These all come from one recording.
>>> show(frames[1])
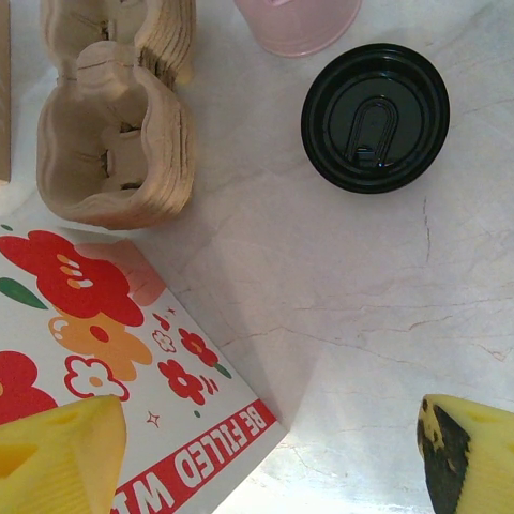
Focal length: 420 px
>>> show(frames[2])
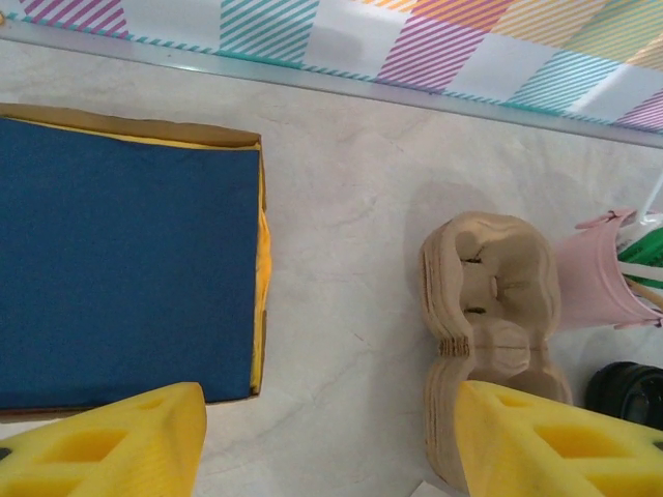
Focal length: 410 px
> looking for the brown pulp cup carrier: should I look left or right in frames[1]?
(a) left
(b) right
(a) left
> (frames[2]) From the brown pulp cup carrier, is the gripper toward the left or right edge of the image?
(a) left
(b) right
(a) left
